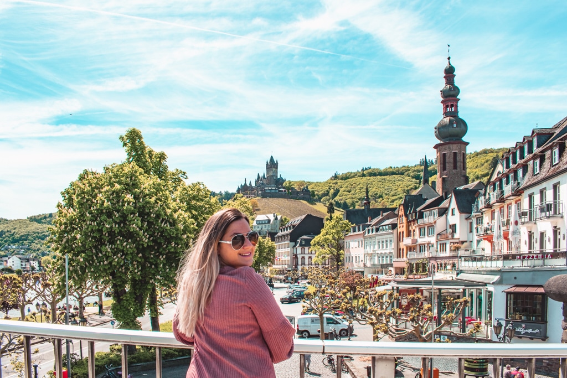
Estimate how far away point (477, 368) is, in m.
4.387
